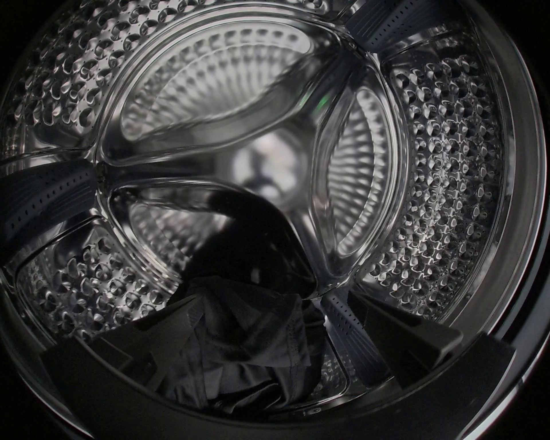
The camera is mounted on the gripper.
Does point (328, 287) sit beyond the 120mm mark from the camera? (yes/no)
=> Yes
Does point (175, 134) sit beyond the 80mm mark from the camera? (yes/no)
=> Yes
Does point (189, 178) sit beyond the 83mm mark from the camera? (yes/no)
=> Yes
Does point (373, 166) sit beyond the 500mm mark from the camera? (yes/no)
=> No
